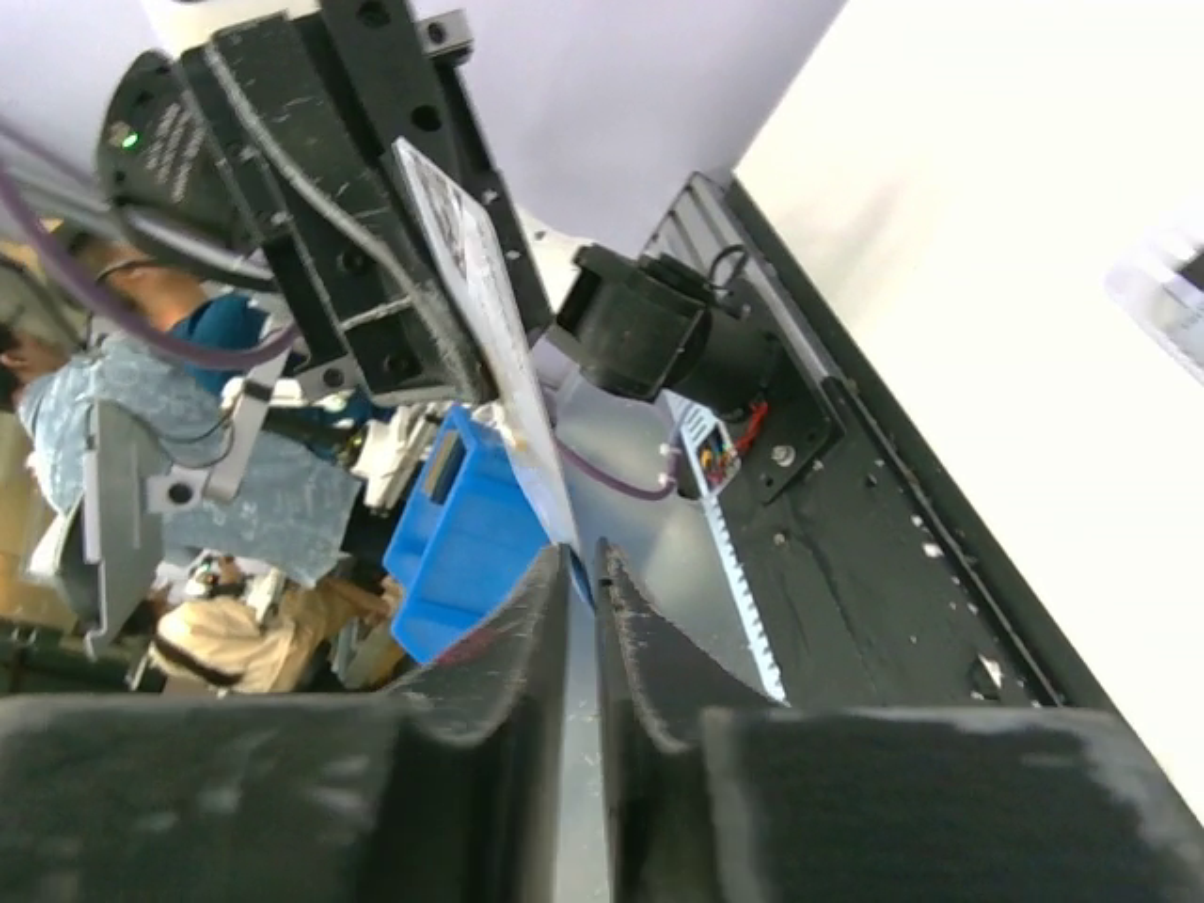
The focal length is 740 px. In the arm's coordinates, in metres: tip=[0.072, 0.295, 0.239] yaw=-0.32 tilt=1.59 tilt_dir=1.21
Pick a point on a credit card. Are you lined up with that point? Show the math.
Credit card: at (480, 303)
Spot straight below the gripper: (1174, 770)
Gap right in the image ≈ 0.018 m, after correcting for the viewing angle (in raw pixels, the point is left of the landing spot)
Gap up in the image ≈ 0.038 m
Image right, in the arm's axes = (cos(yaw), sin(yaw)) = (cos(-0.32), sin(-0.32)) = (0.949, -0.315)
Image up, in the arm's axes = (-sin(yaw), cos(yaw)) = (0.315, 0.949)
Move = gap right · image right + gap up · image up = 0.018 · (0.949, -0.315) + 0.038 · (0.315, 0.949) = (0.029, 0.030) m
New position = tip + move = (0.072, 0.295) + (0.029, 0.030) = (0.101, 0.325) m
Distance to move = √(0.029² + 0.030²) = 0.042 m
Lined up (within 0.02 m)? 0.042 ≥ 0.02, so no
